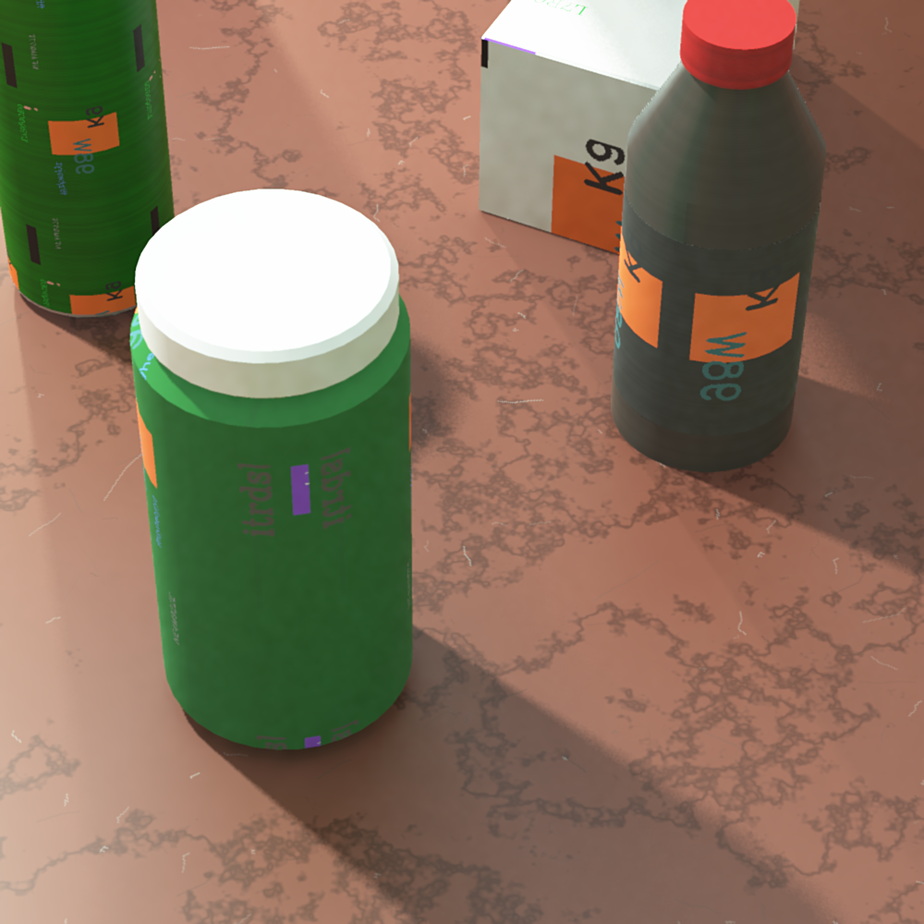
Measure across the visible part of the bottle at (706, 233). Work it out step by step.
True size: about 5.4 cm
Edge pixels: (622, 227), (815, 241)
Size in pixels = sqrt((815 - 622)^2 + (241 - 227)^2) = 194 px
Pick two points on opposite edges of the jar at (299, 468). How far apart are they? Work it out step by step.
True size: about 6.6 cm
Edge pixels: (144, 471), (411, 467)
Size in pixels = sqrt((411 - 144)^2 + (471 - 467)^2) = 267 px
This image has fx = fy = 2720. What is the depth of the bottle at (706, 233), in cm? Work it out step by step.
Distance from the camera = focal length * true size / size in pixels = 2720 * 5.4 / 194 = 75.7 cm
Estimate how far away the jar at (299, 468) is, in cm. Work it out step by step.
Distance from the camera = focal length * true size / size in pixels = 2720 * 6.6 / 267 = 67.2 cm
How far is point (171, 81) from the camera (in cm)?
93.5
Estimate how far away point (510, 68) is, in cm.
84.1
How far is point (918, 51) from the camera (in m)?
0.951
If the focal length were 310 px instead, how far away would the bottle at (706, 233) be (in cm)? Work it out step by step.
Distance from the camera = focal length * true size / size in pixels = 310 * 5.4 / 194 = 8.6 cm
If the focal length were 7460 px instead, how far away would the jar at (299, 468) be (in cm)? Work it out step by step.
Distance from the camera = focal length * true size / size in pixels = 7460 * 6.6 / 267 = 184.4 cm
